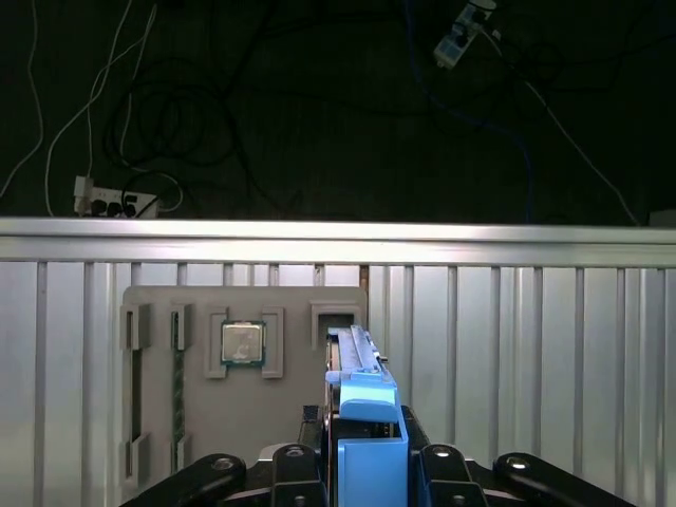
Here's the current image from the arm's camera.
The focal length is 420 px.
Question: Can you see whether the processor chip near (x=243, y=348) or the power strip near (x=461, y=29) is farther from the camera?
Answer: I think the power strip.

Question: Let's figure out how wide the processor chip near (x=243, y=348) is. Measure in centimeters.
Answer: 3.5 cm

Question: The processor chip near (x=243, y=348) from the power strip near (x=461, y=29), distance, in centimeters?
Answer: The distance is about 116.7 cm.

